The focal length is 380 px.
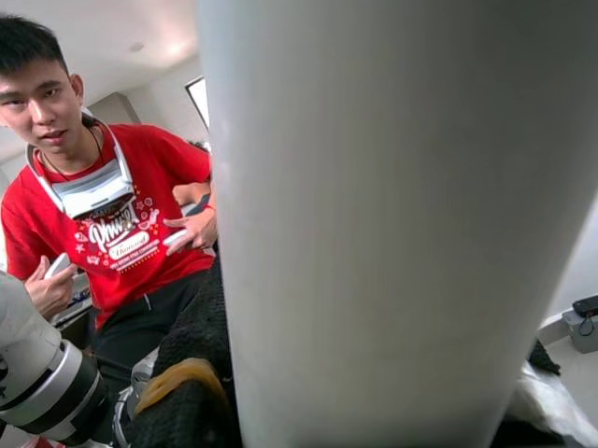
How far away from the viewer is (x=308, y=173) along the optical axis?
44 millimetres

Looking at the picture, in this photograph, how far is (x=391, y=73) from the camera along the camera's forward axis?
38 mm

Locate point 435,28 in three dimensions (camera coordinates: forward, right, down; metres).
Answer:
(0.037, 0.013, -0.018)

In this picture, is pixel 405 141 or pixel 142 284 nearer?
pixel 405 141

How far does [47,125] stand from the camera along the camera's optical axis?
81.0 cm

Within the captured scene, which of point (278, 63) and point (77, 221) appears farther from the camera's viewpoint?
point (77, 221)

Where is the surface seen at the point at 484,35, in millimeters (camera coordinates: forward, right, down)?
(37, 18, -18)

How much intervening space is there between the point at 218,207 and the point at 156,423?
0.038m

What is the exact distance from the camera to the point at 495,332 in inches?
2.07

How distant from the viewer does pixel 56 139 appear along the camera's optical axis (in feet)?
2.773

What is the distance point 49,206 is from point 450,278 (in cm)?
113.5

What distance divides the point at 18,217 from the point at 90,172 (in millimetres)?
221

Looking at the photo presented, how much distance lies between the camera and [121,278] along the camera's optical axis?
1.019 metres

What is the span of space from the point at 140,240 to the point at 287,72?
1060mm

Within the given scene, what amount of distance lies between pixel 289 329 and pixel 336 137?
28mm

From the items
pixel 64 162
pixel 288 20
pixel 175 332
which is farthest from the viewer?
pixel 64 162

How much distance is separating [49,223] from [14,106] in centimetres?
32.2

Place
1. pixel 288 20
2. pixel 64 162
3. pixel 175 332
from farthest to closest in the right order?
1. pixel 64 162
2. pixel 175 332
3. pixel 288 20

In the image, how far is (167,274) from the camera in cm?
104.4

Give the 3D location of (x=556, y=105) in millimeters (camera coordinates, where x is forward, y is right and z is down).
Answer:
(40, 27, -12)

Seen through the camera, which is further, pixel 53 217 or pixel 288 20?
pixel 53 217

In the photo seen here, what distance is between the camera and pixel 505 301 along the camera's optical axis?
0.165 feet

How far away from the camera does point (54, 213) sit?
97.2 cm
